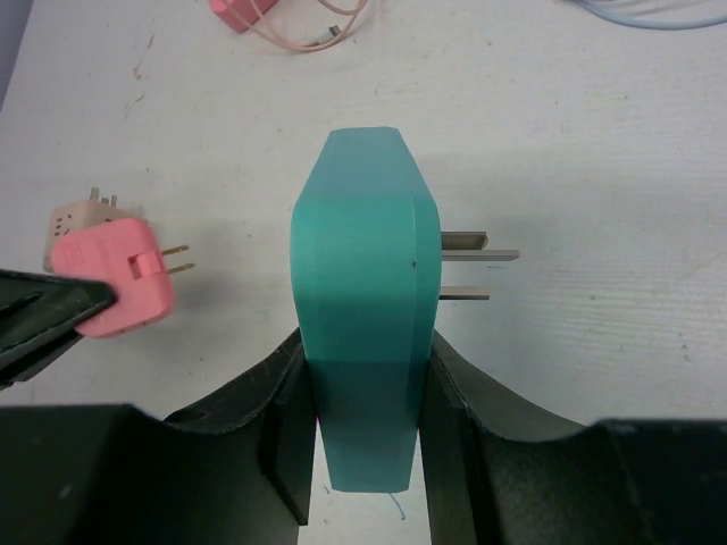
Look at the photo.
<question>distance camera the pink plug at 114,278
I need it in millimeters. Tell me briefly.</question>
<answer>The depth is 261 millimeters.</answer>
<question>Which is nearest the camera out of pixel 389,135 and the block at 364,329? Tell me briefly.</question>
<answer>The closer one is the block at 364,329.</answer>
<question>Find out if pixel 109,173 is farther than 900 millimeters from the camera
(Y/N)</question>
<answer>N</answer>
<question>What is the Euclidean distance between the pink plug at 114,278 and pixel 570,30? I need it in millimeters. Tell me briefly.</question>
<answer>Best guess: 306 millimeters.</answer>
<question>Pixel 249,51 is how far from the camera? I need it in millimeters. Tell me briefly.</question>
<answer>About 390 millimeters from the camera.</answer>
